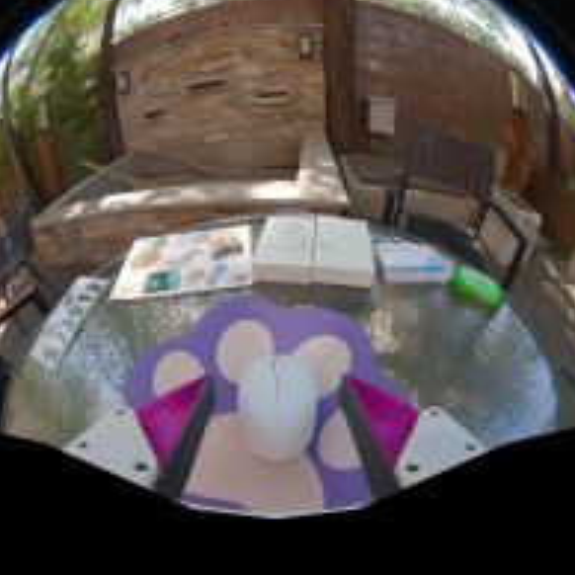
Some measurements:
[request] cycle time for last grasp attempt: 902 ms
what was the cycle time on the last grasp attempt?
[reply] 902 ms
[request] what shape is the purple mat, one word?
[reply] paw
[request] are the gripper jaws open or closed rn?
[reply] The jaws are open, one on each side of the mouse.
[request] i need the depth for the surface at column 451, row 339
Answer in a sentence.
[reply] The depth of the surface at column 451, row 339 is 25.6cm.
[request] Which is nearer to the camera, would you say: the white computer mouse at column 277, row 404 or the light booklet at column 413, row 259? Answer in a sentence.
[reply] For the white computer mouse at column 277, row 404 versus the light booklet at column 413, row 259, closer to the camera is the white computer mouse.
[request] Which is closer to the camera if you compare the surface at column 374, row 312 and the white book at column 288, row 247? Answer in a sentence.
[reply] In this photo, of the surface at column 374, row 312 and the white book at column 288, row 247, the one closer to the camera is the surface at column 374, row 312.
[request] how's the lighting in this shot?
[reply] outdoor daylight, patchy sun and shade
